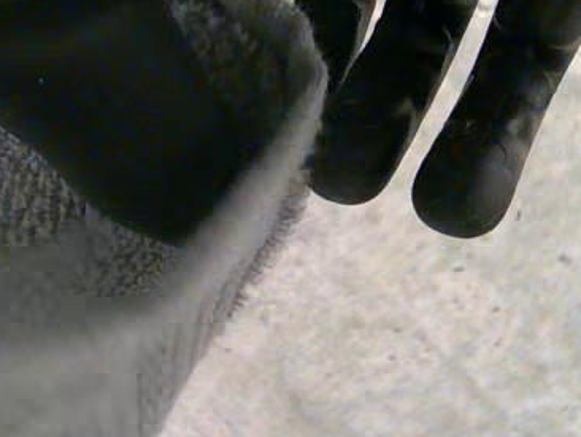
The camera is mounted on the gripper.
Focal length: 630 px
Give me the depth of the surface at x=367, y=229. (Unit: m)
0.632
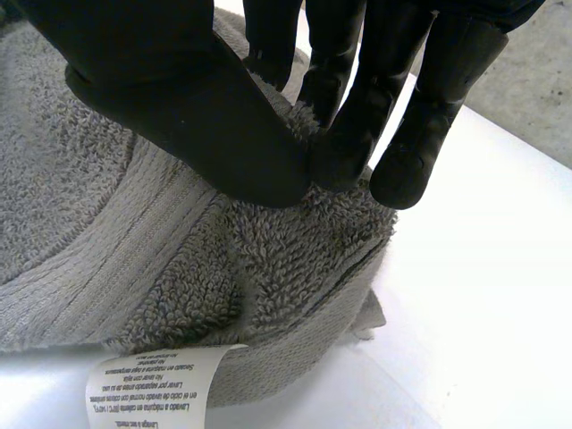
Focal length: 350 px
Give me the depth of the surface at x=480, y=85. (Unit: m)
0.562
